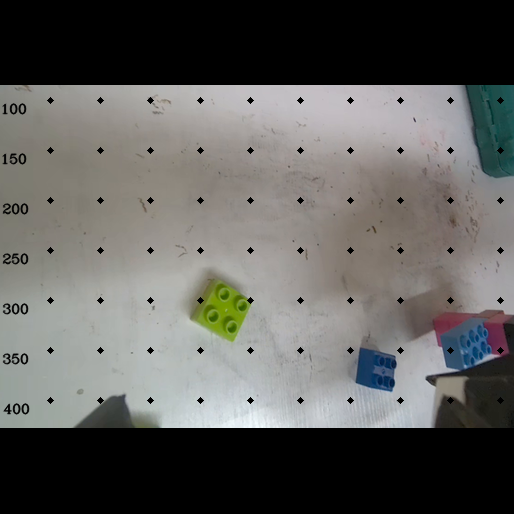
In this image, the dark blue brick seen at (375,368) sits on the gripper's right.
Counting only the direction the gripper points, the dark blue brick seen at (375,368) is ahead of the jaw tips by 144 millimetres.
